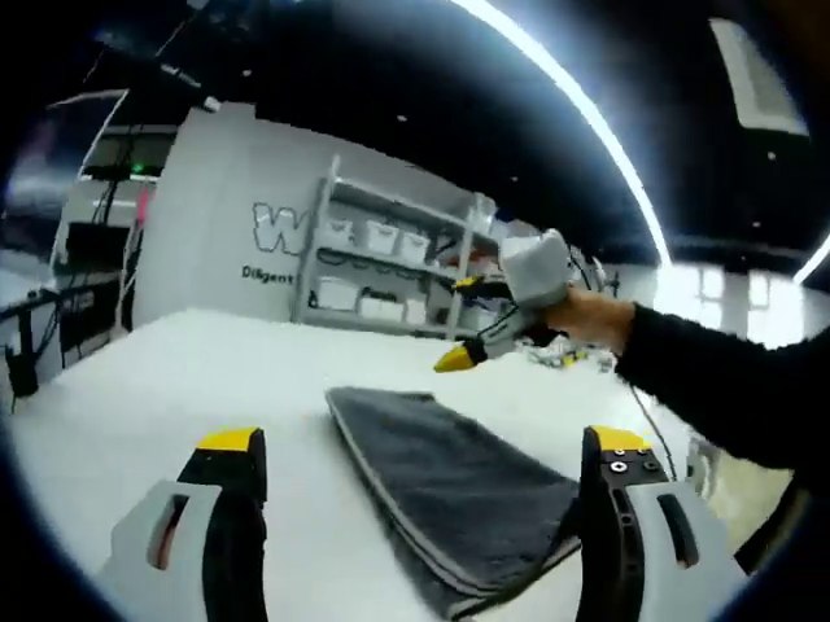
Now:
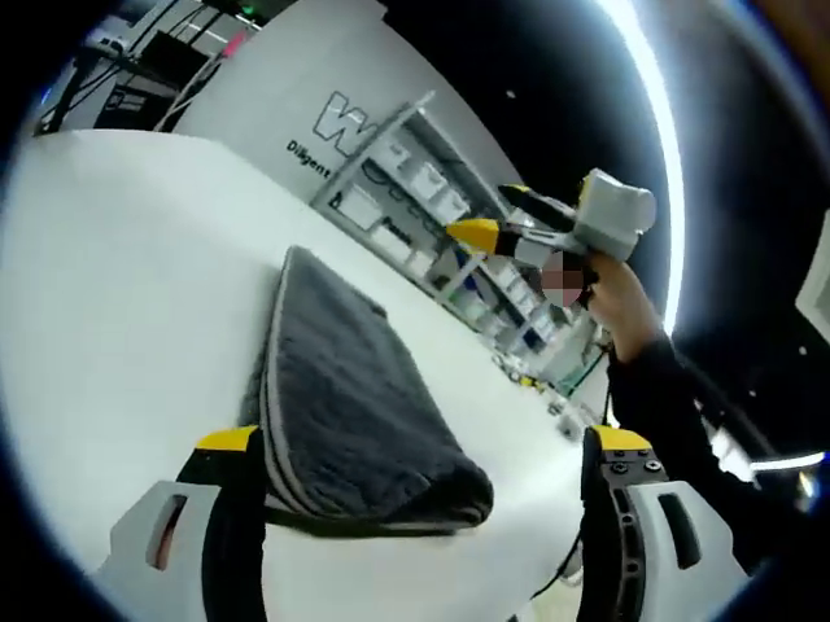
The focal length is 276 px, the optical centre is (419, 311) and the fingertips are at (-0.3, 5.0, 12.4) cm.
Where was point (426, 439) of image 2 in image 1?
[536, 492]
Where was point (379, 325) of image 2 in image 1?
[437, 414]
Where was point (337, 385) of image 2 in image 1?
[446, 497]
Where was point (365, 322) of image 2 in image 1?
[425, 420]
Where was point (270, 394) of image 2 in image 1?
[415, 537]
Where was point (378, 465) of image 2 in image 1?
[523, 535]
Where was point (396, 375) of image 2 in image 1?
[475, 450]
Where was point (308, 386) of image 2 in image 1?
[433, 514]
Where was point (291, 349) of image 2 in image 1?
[398, 491]
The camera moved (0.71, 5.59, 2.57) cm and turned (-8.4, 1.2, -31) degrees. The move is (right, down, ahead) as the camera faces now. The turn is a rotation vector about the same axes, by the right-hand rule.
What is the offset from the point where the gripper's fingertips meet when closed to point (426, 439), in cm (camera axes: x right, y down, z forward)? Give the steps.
Same point in image 1: (536, 492)
Lens distortion: too large to triangulate
Depth ≈ 18.4 cm
Right of the camera ≈ 0.5 cm
Down from the camera ≈ 9.3 cm
From the fingertips = (right, down, depth) - fingertips = (0.5, 9.3, 18.4) - (-0.3, 5.0, 12.4) = (0.8, 4.3, 6.0) cm
If I closed now, would that point be between the fingertips? no
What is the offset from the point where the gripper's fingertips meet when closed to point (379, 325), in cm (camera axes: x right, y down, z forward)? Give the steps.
Same point in image 1: (437, 414)
Lens distortion: too large to triangulate
Depth ≈ 34.4 cm
Right of the camera ≈ -5.1 cm
Down from the camera ≈ 1.9 cm
From the fingertips = (right, down, depth) - fingertips = (-5.1, 1.9, 34.4) - (-0.3, 5.0, 12.4) = (-4.8, -3.1, 22.0) cm
If I closed now, would that point be between the fingertips? no
